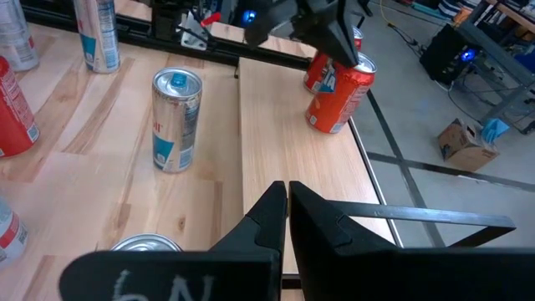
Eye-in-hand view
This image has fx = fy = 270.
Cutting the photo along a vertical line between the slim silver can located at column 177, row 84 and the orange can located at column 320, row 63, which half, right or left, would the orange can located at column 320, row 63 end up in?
right

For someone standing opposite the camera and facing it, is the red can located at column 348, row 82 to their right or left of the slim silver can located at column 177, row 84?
left

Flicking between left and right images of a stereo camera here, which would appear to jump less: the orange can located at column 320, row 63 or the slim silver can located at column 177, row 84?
the orange can

